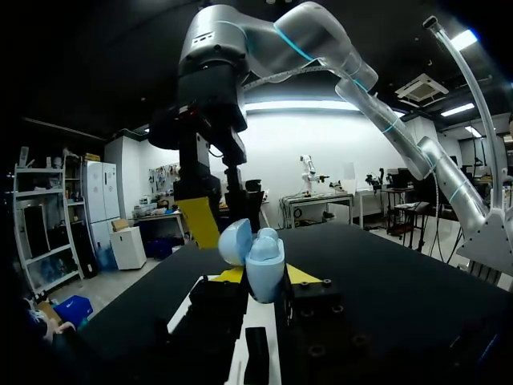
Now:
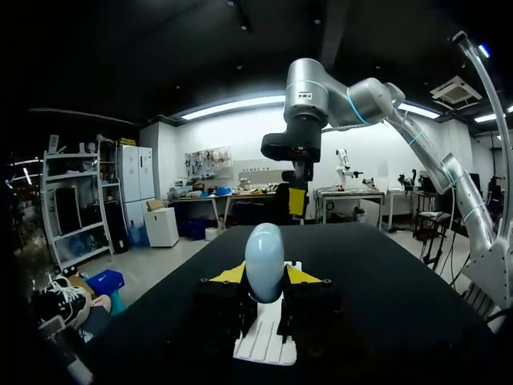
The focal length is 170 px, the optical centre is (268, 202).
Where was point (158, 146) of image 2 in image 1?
[122, 162]
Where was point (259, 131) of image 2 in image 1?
hidden
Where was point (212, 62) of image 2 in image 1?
[175, 73]
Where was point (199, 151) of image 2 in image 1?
[163, 166]
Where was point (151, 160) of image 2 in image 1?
[115, 177]
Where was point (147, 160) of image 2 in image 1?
[112, 177]
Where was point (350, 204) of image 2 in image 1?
[318, 209]
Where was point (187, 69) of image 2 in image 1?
[151, 80]
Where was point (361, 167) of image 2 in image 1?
[326, 171]
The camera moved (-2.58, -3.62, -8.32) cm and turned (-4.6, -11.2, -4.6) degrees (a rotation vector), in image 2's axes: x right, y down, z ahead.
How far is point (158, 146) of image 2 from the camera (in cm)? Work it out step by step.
Same point in image 1: (122, 162)
Lens distortion: too large to triangulate
Depth by eye: about 295.8 cm
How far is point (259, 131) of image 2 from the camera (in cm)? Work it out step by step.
Same point in image 1: hidden, so can't triangulate
Depth by eye: about 317.4 cm
